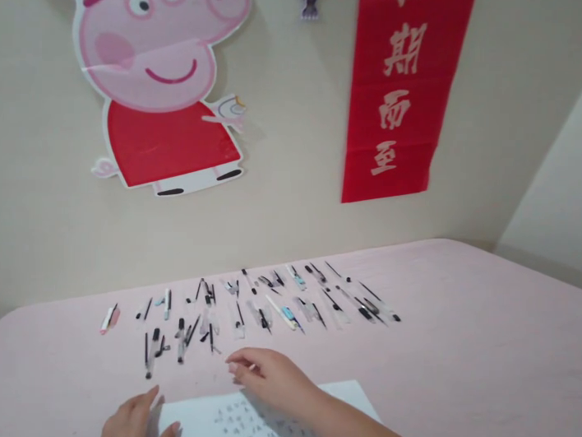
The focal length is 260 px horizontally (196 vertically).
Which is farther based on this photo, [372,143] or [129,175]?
[372,143]

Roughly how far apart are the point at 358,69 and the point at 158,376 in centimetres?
78.4

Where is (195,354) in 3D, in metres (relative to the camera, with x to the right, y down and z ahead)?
(-0.166, 0.319, 0.411)

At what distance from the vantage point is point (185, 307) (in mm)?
526

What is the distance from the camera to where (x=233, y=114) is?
47.3 centimetres

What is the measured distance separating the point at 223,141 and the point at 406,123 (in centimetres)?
38.4

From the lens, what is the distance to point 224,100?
454 mm

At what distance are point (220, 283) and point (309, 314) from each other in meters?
0.231

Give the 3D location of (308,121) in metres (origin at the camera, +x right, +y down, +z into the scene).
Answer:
(0.026, -0.248, 0.539)

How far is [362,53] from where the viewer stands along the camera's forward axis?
1.674 feet

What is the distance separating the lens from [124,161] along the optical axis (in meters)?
0.434

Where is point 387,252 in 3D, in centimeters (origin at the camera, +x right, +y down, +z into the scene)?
(25.1, 12.6, 79.3)

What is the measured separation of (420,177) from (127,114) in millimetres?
656

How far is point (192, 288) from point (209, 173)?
1.217 ft

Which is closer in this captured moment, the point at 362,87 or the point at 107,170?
the point at 107,170

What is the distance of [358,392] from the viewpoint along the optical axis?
372 millimetres

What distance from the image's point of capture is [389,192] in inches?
27.73

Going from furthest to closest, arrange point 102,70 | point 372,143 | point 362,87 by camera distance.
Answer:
point 372,143
point 362,87
point 102,70

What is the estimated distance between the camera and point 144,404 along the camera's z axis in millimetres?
286

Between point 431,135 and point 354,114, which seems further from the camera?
point 431,135

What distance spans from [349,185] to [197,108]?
15.33 inches

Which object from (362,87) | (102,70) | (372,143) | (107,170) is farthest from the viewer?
(372,143)

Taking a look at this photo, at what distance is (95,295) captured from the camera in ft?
1.827
